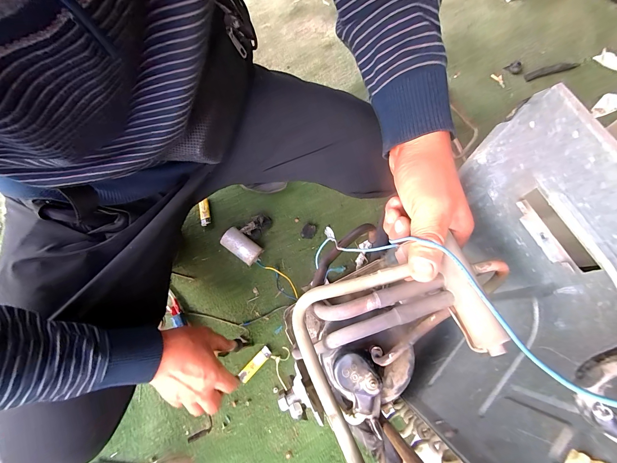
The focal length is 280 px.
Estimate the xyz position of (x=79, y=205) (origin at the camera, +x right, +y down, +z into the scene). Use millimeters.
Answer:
(-274, -31, 332)

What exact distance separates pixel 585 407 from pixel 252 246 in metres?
0.570

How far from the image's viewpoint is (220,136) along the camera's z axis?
39.2 centimetres

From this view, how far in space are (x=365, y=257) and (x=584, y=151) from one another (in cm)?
52.0

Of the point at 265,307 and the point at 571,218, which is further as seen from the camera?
the point at 265,307

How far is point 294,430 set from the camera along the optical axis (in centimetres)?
57.1

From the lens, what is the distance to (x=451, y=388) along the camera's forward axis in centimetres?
30.3

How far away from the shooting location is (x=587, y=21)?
39.33 inches

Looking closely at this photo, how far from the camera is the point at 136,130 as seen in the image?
0.302 meters

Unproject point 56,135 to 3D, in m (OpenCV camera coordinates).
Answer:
(-0.198, -0.075, 0.218)

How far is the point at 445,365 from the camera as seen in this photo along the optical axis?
352mm

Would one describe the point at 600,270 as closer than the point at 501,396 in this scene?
Yes

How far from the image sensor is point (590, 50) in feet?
3.151

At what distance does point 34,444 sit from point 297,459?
426 millimetres

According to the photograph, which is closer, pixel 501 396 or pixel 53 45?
pixel 53 45

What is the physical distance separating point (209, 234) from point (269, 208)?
0.161m

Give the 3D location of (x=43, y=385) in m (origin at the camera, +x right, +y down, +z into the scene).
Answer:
(-0.257, 0.150, 0.269)

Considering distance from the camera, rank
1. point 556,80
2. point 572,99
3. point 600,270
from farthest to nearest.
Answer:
point 556,80 → point 600,270 → point 572,99

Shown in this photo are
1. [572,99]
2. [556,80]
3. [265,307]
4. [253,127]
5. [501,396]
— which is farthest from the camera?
[556,80]

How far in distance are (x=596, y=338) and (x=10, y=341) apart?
1.587 ft

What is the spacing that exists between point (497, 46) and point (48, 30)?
1302 mm

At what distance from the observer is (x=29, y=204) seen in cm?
35.7

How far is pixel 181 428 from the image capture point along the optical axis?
56.4 cm
